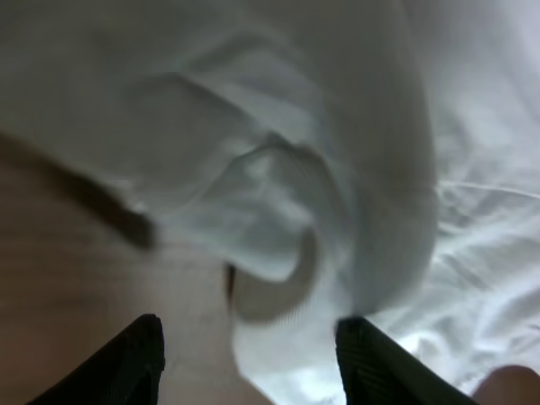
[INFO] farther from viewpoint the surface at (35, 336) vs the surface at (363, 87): The surface at (35, 336)
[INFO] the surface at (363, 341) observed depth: 77 millimeters
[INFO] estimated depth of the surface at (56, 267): 96 millimeters
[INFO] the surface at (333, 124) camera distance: 90 millimeters
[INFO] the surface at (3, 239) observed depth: 86 millimeters
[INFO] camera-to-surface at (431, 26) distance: 79 millimeters
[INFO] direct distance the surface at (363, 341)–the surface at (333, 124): 50 millimeters
